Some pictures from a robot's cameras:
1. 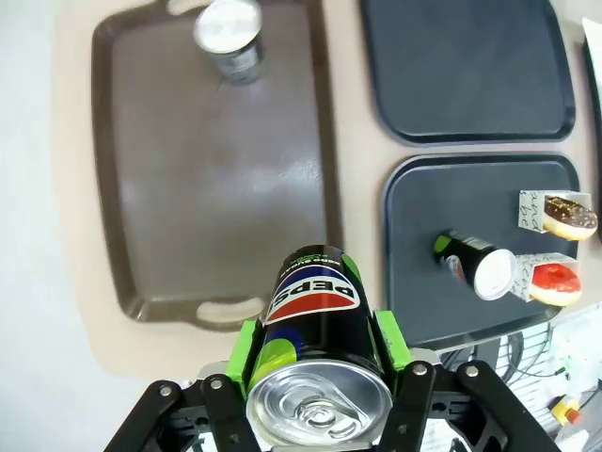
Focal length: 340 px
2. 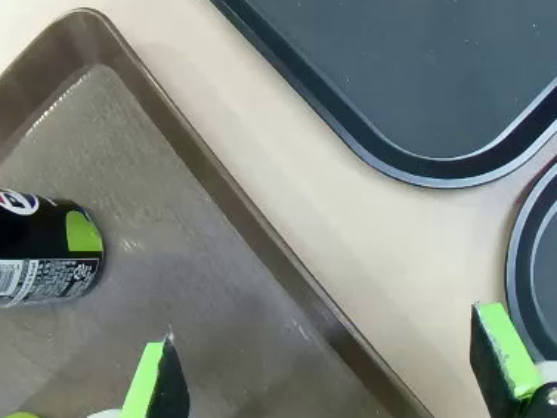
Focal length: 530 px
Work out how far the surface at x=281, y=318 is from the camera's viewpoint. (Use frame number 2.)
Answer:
Around 24.6 centimeters.
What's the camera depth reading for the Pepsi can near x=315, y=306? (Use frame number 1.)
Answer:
Around 12.7 centimeters.
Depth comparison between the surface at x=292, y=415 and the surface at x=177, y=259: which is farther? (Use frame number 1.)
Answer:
The surface at x=177, y=259.
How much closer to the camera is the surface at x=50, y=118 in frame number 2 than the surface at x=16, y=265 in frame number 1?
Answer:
10.8 centimeters.
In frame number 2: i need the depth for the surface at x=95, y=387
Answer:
Around 26.1 centimeters.
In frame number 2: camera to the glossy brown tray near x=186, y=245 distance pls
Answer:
Around 25.6 centimeters.
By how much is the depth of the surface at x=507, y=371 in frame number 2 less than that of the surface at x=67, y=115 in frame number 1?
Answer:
24.1 centimeters.
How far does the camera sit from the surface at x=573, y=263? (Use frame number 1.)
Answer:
Around 39.4 centimeters.
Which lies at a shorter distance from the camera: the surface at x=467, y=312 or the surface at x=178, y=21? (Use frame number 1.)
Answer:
The surface at x=178, y=21.
